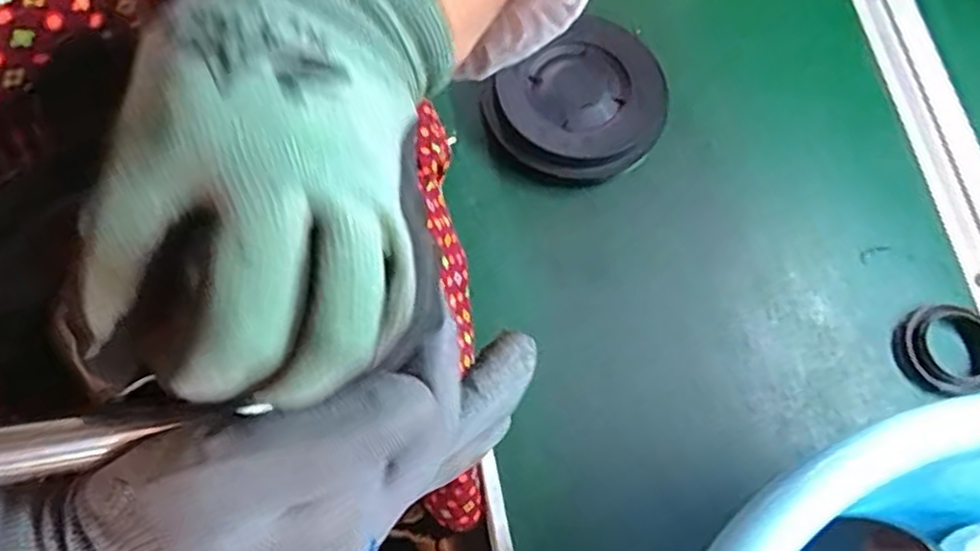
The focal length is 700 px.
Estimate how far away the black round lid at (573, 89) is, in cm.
45.9
